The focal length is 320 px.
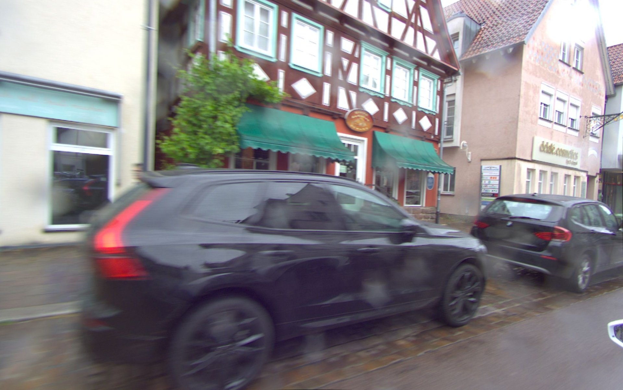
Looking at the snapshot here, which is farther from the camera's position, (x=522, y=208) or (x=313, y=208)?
(x=522, y=208)

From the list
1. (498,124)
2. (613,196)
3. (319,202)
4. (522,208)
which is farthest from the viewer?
(613,196)

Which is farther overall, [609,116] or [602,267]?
[609,116]

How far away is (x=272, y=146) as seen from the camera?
7.05 m

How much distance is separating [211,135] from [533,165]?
1450 centimetres

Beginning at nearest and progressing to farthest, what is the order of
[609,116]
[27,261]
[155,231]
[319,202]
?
1. [155,231]
2. [319,202]
3. [27,261]
4. [609,116]

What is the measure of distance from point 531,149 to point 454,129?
3.36 meters

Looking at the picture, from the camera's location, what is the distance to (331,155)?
8049 mm

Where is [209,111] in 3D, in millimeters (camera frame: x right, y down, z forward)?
(-2168, -1698, 6613)

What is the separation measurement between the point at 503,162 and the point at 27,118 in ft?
51.4

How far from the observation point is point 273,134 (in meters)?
7.46

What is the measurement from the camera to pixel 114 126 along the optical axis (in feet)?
22.0

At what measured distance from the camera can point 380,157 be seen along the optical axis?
1004 cm

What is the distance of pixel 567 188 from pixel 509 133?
603cm

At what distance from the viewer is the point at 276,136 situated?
766 cm

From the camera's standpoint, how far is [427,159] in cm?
1099

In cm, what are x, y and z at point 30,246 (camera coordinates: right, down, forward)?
(-531, 88, 599)

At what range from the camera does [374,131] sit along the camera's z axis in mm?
10256

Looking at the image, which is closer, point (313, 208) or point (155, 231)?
point (155, 231)

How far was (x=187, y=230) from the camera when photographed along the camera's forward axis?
2.25 metres

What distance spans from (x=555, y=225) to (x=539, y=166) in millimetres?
11950

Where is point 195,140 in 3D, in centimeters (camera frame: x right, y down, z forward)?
(-248, -114, 667)

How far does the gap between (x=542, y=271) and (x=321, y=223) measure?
14.3 ft
